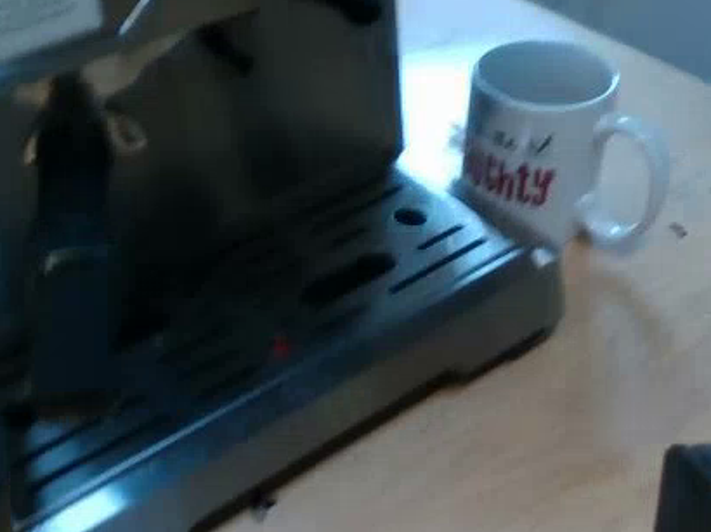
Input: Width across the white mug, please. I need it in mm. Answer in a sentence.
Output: The white mug measures 107 mm across.
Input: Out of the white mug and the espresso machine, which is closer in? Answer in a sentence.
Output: Of the white mug and the espresso machine, the one in front from the camera's view is the espresso machine.
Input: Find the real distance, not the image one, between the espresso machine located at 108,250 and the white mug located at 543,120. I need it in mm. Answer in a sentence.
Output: The estimated distance from the white mug located at 543,120 to the espresso machine located at 108,250 is 327 mm.
